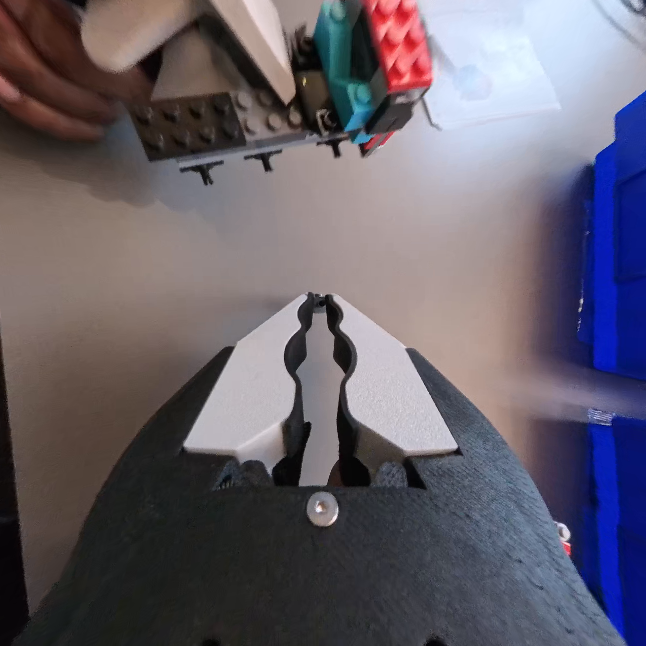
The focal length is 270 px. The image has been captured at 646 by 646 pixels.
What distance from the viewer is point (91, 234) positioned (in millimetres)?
158

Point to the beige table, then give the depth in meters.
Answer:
(140,262), 0.160 meters

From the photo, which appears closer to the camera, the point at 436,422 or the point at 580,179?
the point at 436,422

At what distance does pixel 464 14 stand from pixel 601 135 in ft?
0.53

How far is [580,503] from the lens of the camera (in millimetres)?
187

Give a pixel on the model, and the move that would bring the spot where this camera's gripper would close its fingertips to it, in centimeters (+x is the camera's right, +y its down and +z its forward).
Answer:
[279, 115], offset (-1.4, -6.1, -5.4)

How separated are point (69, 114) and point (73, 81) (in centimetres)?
1.9

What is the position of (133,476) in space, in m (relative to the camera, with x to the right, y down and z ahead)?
(-0.041, 0.033, 0.058)

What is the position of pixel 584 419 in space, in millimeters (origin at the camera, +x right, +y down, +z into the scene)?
(192, 71, 199)

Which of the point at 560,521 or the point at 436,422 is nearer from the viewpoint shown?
the point at 436,422

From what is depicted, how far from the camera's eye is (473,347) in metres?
0.19

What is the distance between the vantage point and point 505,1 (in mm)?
241

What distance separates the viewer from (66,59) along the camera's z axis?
11.3cm

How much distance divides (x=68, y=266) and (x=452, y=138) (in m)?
0.28

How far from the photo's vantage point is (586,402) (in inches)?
7.92

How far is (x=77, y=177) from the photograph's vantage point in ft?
0.53

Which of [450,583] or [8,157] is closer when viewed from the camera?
[450,583]

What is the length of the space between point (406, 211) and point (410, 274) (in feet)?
0.16

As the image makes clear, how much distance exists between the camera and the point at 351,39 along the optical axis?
3.46 inches
